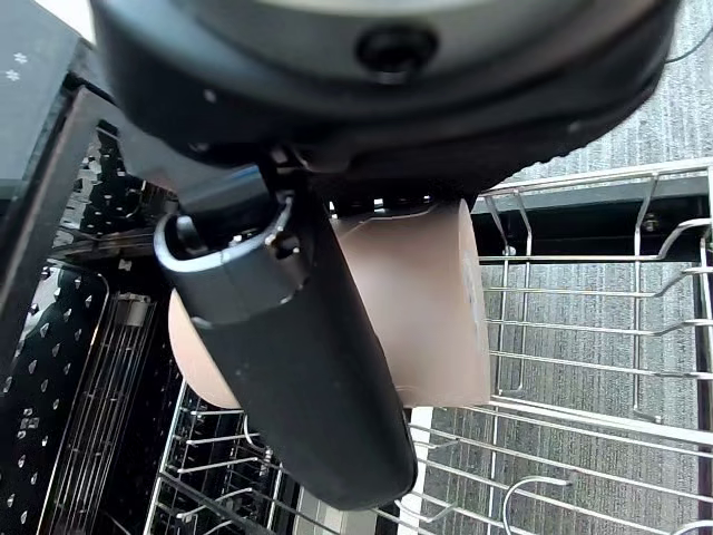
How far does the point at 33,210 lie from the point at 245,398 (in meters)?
0.19

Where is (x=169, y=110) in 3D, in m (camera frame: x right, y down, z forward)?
(-0.025, -0.023, 0.046)

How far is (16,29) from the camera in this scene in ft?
0.52

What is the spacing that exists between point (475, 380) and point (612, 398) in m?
0.63

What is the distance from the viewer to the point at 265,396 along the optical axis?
2.53 inches

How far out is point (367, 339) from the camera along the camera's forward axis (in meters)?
0.07

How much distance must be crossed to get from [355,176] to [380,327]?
4.3 cm

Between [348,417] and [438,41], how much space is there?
65 millimetres

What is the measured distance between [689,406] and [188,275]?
2.373 ft

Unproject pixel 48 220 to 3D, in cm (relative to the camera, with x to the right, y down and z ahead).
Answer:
(-16.1, -3.1, 17.6)

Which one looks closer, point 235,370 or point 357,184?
point 235,370

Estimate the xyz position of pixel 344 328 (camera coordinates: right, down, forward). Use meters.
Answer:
(-0.002, 0.009, 0.064)

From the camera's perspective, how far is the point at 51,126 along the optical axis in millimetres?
174

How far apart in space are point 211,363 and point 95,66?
0.19 m

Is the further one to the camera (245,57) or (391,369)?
(391,369)

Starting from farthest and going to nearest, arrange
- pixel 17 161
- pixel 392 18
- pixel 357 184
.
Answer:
pixel 17 161
pixel 357 184
pixel 392 18

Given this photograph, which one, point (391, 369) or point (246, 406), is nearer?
point (246, 406)

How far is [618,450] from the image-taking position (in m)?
0.53

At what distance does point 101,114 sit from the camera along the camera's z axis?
0.629ft

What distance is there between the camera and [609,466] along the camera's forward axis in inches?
20.98

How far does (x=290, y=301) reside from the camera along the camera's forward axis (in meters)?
0.06

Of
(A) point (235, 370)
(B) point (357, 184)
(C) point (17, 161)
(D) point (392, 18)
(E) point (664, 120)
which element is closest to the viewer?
(D) point (392, 18)

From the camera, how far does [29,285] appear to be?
17.2 centimetres
